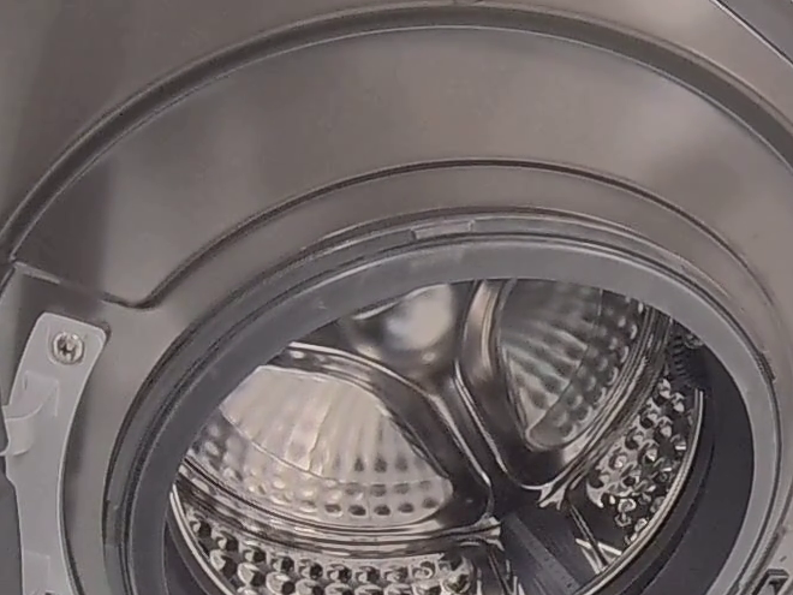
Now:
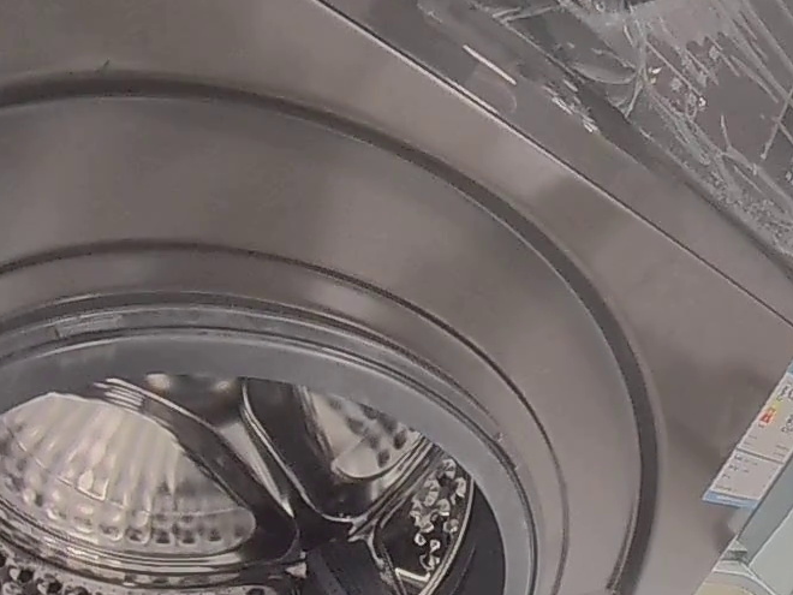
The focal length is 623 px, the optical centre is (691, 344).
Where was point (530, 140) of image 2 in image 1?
out of view
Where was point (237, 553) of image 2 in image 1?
[434, 521]
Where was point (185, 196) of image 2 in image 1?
[532, 118]
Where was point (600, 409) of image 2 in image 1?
out of view
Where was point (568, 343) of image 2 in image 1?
out of view
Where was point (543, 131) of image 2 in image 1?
out of view
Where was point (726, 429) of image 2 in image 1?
out of view
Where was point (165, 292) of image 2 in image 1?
[506, 204]
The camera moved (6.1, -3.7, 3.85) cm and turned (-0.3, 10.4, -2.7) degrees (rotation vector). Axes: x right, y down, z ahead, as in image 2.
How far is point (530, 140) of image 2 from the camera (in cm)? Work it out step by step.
In image 1: out of view, so can't triangulate
Depth by eye ≈ 19.7 cm
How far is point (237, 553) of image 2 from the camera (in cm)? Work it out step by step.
In image 1: (434, 521)
Lens distortion: too large to triangulate
Depth by eye ≈ 48.2 cm
